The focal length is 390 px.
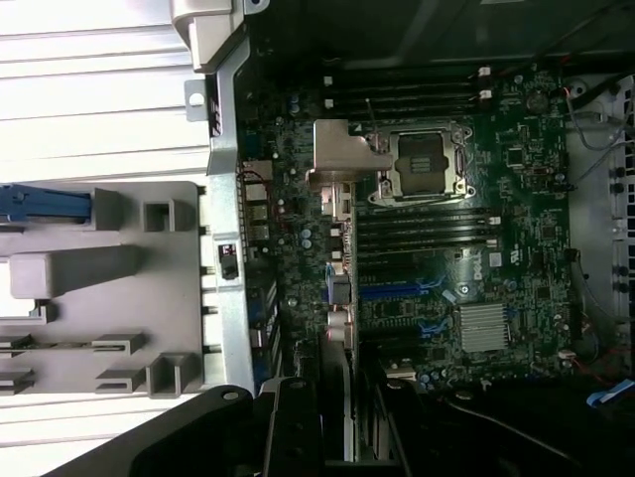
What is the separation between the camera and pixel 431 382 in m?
0.375

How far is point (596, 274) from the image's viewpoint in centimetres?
39.0

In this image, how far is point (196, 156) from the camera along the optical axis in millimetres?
381

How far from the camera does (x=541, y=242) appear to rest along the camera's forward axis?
0.372 meters

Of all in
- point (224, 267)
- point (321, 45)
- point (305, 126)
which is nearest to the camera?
point (224, 267)

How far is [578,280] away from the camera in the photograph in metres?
0.374

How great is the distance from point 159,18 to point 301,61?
6.14 inches

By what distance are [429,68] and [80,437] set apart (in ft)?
1.637

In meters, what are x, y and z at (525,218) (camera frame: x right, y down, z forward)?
(0.199, -0.024, 0.370)

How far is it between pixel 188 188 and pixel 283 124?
0.111 m

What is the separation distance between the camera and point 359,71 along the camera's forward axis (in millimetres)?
358

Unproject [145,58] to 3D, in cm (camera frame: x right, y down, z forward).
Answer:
(-16.6, -18.0, 37.6)

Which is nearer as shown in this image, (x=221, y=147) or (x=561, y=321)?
(x=221, y=147)

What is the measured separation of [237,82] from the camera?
0.825 feet

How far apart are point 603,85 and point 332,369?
41.9 centimetres

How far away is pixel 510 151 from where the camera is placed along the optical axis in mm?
367

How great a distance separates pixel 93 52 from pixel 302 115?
0.706 feet

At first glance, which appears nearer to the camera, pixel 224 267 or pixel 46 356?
pixel 224 267

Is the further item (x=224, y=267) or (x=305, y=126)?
(x=305, y=126)

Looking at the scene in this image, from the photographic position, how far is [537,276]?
373 millimetres

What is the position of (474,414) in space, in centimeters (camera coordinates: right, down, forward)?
(3.8, 4.1, 9.4)

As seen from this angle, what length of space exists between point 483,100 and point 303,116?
16.3cm

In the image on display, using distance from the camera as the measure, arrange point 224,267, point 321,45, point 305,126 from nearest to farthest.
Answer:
point 224,267, point 321,45, point 305,126
